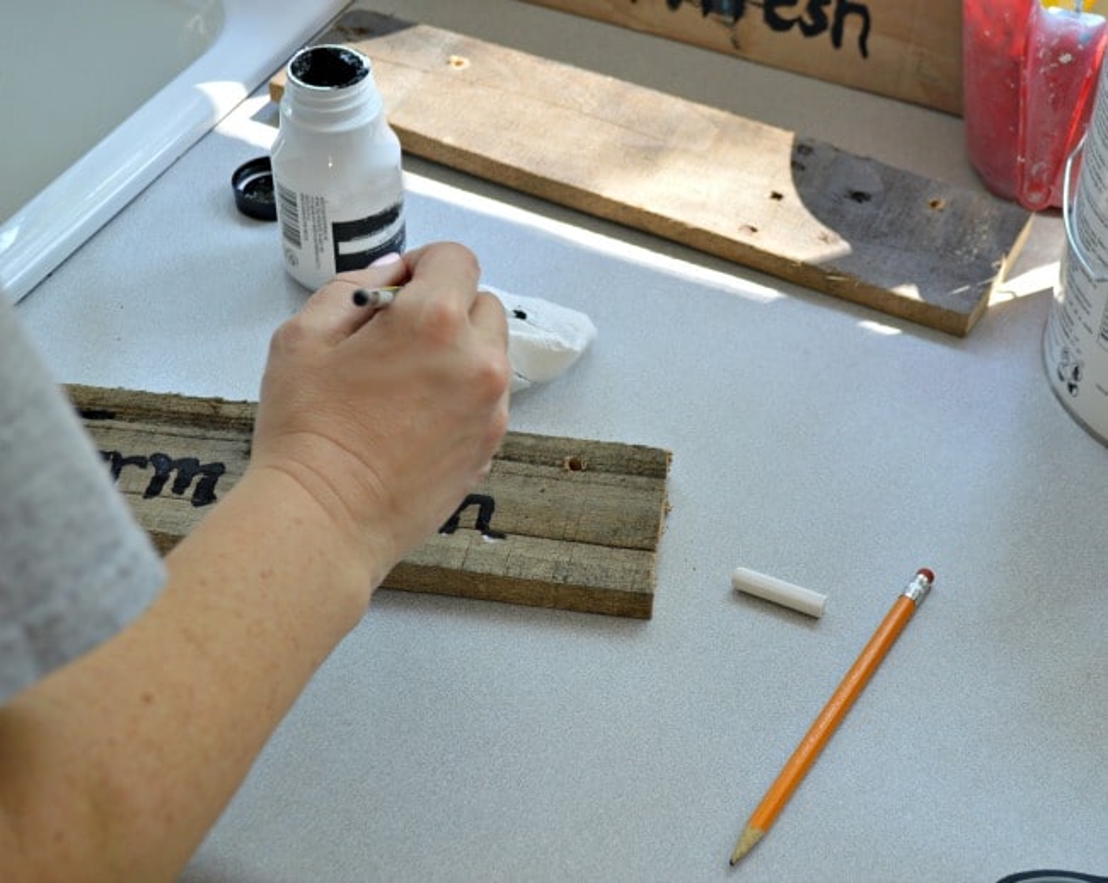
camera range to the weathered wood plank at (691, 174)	44.7 inches.
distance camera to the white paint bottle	39.8 inches.
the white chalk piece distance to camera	36.7 inches.
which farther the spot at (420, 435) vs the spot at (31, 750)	The spot at (420, 435).
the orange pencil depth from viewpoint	35.0 inches.
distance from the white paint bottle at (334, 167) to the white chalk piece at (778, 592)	11.5 inches.
